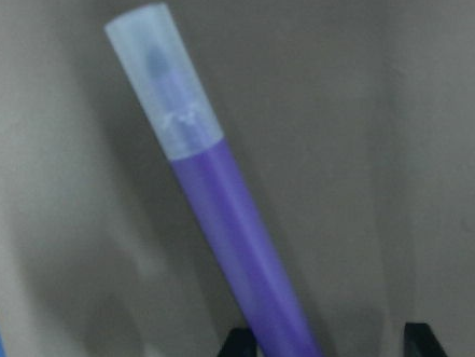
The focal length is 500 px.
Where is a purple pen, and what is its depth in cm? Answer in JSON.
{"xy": [143, 35], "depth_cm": 12.4}
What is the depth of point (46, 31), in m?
0.121
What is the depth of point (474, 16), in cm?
13.9
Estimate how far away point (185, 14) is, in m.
0.126
